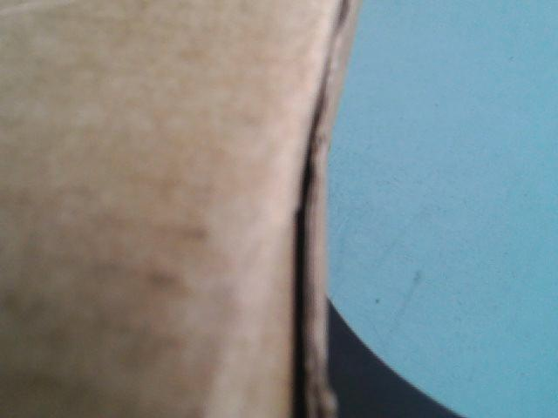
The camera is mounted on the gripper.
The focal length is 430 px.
Would you say the point at (389, 273) or the point at (514, 44) is farther from the camera?
[a] the point at (514, 44) [b] the point at (389, 273)

a

distance from camera to the point at (412, 121)?
[a] 141 cm [b] 36 cm [c] 57 cm [d] 89 cm

b

The point at (452, 156) — depth?
[a] 9 cm [b] 4 cm [c] 36 cm [d] 18 cm

c

